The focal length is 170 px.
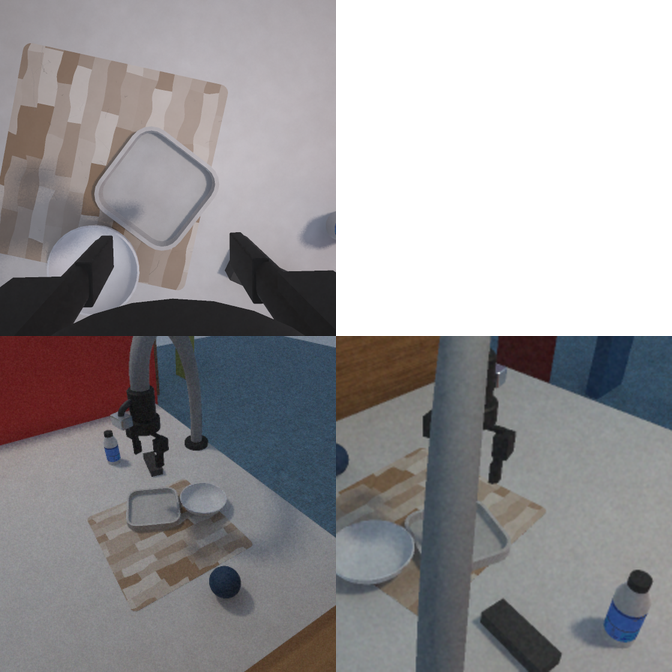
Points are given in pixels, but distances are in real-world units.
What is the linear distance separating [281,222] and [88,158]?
32.8cm

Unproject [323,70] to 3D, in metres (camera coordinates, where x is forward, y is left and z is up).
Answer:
(0.270, -0.244, 0.153)

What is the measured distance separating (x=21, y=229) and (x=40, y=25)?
0.32 meters

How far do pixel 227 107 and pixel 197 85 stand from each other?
0.06 metres

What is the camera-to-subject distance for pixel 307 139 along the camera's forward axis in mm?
274

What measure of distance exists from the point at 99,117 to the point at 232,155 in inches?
8.62

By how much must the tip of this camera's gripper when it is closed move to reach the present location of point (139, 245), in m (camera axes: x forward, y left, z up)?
(0.163, 0.049, -0.071)

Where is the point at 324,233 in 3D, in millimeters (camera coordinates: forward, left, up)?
(279, -254, -107)

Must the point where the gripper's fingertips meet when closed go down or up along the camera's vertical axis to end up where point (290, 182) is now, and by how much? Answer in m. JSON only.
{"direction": "up", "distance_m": 0.033}

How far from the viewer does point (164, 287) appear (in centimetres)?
28.2

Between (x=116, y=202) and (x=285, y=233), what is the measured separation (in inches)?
10.96

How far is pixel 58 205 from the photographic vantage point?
0.28 metres

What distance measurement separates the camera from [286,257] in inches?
11.06

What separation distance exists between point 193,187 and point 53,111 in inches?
9.92

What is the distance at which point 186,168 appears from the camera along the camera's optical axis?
272mm

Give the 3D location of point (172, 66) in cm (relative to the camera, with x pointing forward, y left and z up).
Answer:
(27.0, -0.7, 15.9)

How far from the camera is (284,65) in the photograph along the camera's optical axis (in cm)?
27.0

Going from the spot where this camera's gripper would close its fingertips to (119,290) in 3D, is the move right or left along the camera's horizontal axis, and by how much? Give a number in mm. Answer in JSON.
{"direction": "left", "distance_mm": 77}

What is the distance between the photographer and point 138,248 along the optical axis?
0.28 m

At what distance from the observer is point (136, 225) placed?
275 mm

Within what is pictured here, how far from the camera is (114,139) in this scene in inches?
10.75

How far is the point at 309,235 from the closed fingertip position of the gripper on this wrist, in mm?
286
